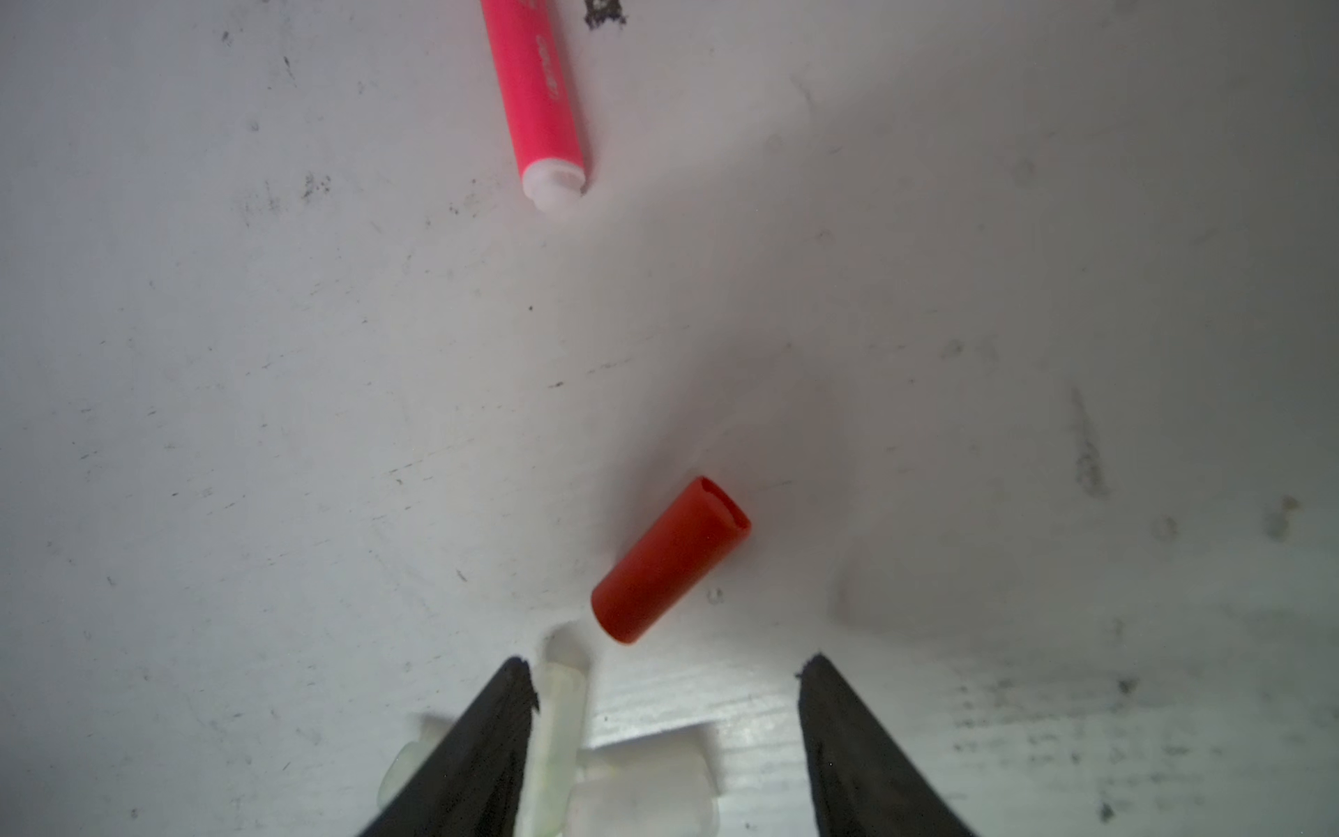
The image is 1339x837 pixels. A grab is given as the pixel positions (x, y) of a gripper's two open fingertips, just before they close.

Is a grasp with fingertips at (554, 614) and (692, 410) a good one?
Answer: No

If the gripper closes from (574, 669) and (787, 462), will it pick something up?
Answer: Yes

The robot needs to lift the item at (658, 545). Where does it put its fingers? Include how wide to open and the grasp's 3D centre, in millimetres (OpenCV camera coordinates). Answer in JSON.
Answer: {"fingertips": [[589, 476], [750, 652]], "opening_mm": 55, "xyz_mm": [0, 34, 115]}

